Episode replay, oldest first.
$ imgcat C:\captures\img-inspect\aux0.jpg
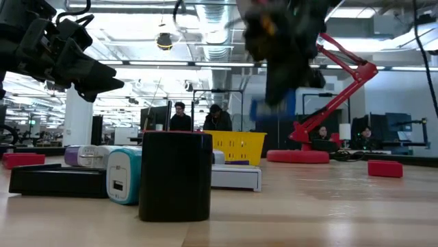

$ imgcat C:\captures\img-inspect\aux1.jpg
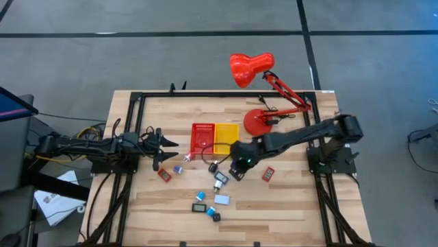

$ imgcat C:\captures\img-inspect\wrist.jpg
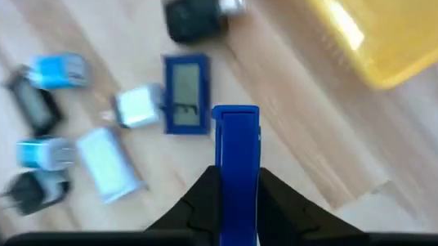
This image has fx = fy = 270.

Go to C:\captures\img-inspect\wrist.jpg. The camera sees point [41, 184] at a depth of 23.3 centimetres.
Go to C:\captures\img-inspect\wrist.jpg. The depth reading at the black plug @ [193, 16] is 18.2 centimetres.
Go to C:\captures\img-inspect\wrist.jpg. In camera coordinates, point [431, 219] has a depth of 17.5 centimetres.
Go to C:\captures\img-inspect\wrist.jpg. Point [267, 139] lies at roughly 20.3 centimetres from the camera.
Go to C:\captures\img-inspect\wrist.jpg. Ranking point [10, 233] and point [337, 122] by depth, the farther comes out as point [10, 233].
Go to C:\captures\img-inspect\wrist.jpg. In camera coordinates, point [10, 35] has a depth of 27.3 centimetres.
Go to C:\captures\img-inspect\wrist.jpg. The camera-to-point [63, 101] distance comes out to 25.7 centimetres.
